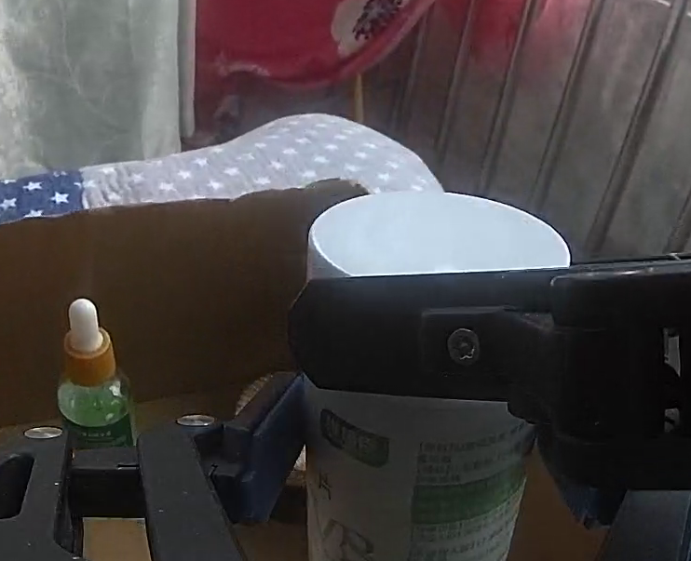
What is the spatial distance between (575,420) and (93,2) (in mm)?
1071

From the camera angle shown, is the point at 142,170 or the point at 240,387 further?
the point at 142,170

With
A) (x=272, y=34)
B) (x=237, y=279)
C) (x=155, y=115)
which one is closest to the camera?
(x=237, y=279)

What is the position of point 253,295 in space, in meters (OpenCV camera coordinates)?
(-0.043, 0.007, 0.325)

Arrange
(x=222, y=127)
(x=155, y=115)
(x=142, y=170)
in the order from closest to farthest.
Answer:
(x=142, y=170), (x=155, y=115), (x=222, y=127)

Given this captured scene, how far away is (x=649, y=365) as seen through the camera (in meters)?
0.059

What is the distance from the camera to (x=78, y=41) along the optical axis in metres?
0.979

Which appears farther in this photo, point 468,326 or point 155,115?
point 155,115

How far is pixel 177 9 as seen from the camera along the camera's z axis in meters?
1.086

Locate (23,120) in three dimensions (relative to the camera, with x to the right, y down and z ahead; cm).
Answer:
(-51.0, -23.9, 99.9)

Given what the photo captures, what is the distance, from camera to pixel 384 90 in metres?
1.474

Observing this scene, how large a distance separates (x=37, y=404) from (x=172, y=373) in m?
0.069

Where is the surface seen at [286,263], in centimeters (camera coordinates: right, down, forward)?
(-2.7, -0.8, 32.2)

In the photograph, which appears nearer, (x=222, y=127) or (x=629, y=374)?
(x=629, y=374)

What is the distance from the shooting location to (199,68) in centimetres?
140.4

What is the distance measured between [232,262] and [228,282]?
0.035 ft

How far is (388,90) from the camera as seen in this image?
1.479 meters

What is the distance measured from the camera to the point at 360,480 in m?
0.120

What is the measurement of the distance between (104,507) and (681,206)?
1110mm

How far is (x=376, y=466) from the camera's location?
117mm

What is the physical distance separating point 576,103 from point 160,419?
104.5 centimetres

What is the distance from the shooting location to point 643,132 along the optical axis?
1063mm

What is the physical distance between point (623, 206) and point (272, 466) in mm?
1138
